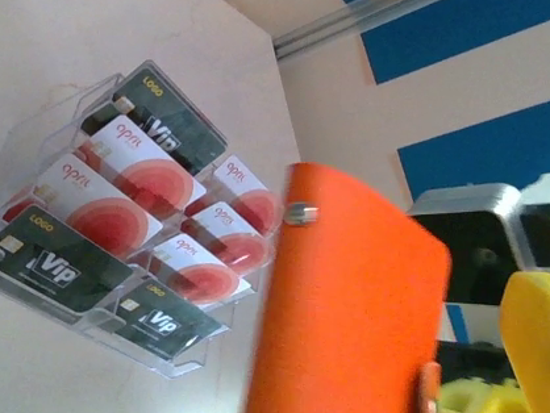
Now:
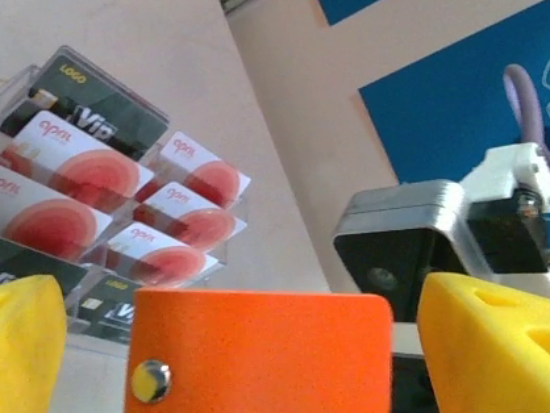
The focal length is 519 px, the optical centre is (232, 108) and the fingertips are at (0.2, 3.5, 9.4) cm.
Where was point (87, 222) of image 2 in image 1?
[140, 226]
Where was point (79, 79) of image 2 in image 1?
[157, 92]
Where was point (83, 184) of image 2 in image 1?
[141, 189]
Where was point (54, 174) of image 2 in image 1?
[119, 175]
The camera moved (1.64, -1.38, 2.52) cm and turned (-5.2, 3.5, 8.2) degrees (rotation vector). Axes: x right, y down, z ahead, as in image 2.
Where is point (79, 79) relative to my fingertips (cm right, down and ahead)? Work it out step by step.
Same point in image 1: (157, 92)
Lens distortion: small
Corrected for the turn = (157, 92) rotated by (5.2, -3.5, -8.2) degrees = (119, 58)
Disparity in x = 119 - 79 = 40 px
Pixels from centre = 119 - 232 = -113 px
Depth = (focal length * move right - pixels from centre * move ahead) / disparity = (519 * 1.64 - (-113) * 2.52) / 40 = (851.16 - (-284.76)) / 40 = 1135.92 / 40 = 28.4 cm
Right of the camera = (x - centre x) * depth / focal length = (79 - 232) * 28.4 / 519 = -8.4 cm
Down from the camera = (y - centre y) * depth / focal length = (79 - 108) * 28.4 / 519 = -1.6 cm
Offset = (right, down, depth) - fingertips = (-8.4, -1.6, 28.4) - (0.2, 3.5, 9.4) = (-8.6, -5.1, 19.0) cm
Between the fingers? no
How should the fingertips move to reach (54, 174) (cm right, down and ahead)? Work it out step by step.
Same point in image 1: (119, 175)
Lens distortion: small
Corrected for the turn = (119, 175) rotated by (5.2, -3.5, -8.2) degrees = (94, 146)
Disparity in x = 94 - 54 = 40 px
Pixels from centre = 94 - 232 = -138 px
Depth = (focal length * move right - pixels from centre * move ahead) / disparity = (519 * 1.64 - (-138) * 2.52) / 40 = (851.16 - (-347.76)) / 40 = 1198.92 / 40 = 30.0 cm
Right of the camera = (x - centre x) * depth / focal length = (54 - 232) * 30.0 / 519 = -10.3 cm
Down from the camera = (y - centre y) * depth / focal length = (174 - 108) * 30.0 / 519 = 3.8 cm
Offset = (right, down, depth) - fingertips = (-10.3, 3.8, 30.0) - (0.2, 3.5, 9.4) = (-10.5, 0.3, 20.6) cm
Between the fingers? no
